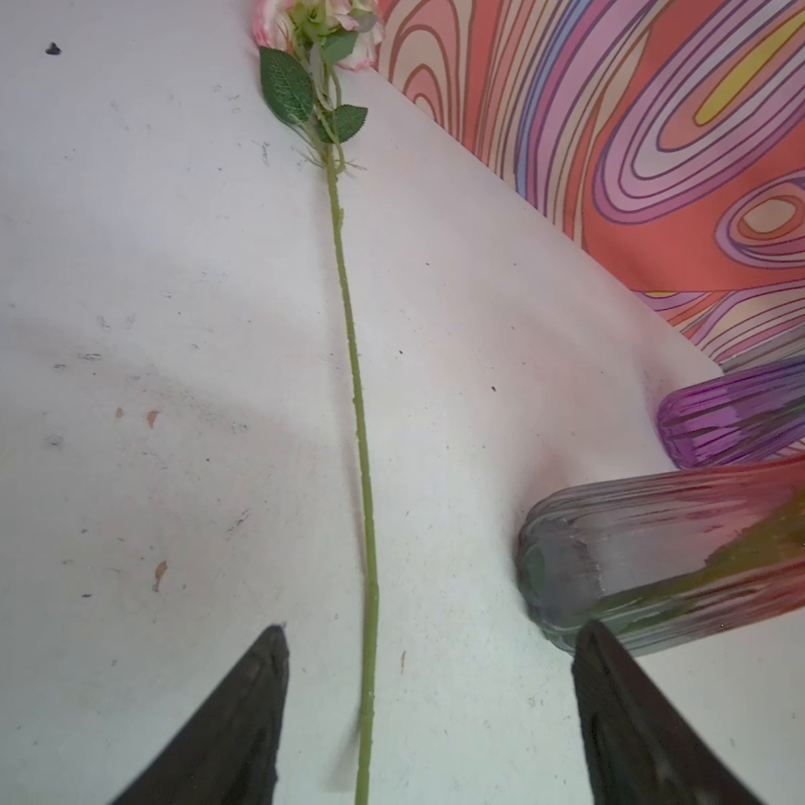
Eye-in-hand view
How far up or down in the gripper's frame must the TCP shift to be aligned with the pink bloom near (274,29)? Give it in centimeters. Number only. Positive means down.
-16.5
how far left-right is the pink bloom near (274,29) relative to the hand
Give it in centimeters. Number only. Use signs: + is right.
-10.9
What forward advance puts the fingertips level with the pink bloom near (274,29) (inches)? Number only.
13.7
